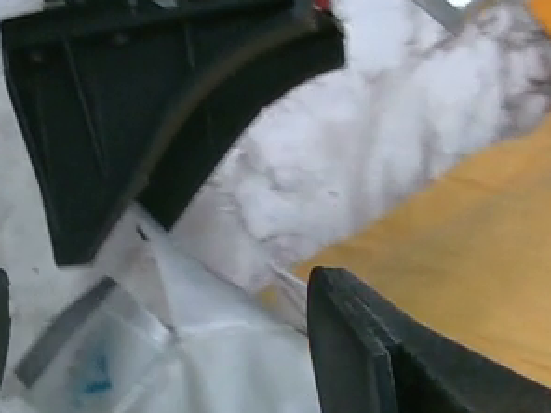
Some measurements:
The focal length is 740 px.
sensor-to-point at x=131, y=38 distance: 22.6 centimetres
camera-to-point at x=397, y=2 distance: 50.8 centimetres
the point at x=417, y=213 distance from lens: 40.7 centimetres
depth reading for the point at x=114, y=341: 22.9 centimetres
